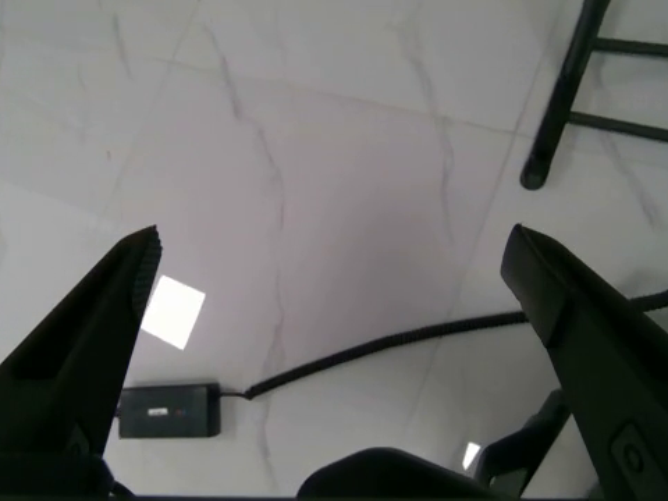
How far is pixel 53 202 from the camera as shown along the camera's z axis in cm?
103.3

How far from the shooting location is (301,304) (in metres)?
0.852

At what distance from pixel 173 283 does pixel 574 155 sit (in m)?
0.785

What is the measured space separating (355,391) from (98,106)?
35.61 inches

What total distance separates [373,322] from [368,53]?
0.546 metres

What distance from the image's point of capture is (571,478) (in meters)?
0.692

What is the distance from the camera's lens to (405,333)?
31.42 inches

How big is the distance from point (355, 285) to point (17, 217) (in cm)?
85.7

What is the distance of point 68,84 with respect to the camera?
1104mm

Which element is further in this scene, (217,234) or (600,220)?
(217,234)

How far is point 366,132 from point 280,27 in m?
0.340

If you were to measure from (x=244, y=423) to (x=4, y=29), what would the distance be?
1.284 m

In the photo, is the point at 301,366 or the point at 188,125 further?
the point at 188,125

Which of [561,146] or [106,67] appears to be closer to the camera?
[561,146]

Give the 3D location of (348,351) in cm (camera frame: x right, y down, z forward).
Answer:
(2.4, 18.1, 81.3)

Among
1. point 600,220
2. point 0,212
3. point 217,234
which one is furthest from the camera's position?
point 0,212

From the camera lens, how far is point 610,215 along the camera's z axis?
772 millimetres

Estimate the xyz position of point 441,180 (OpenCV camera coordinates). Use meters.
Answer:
(0.194, -0.128, 0.844)

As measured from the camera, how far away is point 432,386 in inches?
30.40

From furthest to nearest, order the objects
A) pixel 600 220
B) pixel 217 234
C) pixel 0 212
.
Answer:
pixel 0 212 > pixel 217 234 > pixel 600 220

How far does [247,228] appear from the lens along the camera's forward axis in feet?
2.976

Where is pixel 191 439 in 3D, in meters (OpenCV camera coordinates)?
(-0.273, 0.361, 0.840)

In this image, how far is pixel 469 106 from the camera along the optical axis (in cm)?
86.4
